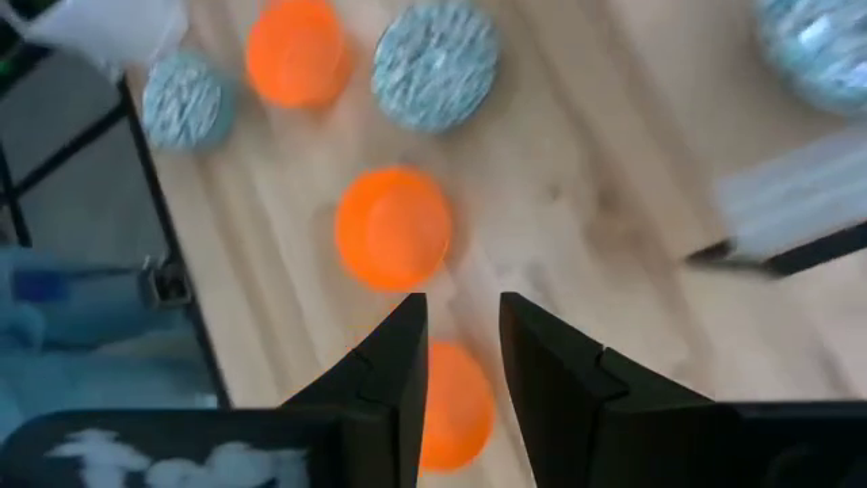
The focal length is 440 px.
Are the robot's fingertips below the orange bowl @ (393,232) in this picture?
Yes.

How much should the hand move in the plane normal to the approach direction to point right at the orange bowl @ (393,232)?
50 millimetres left / 95 millimetres down.

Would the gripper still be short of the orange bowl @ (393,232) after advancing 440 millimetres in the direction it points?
No.

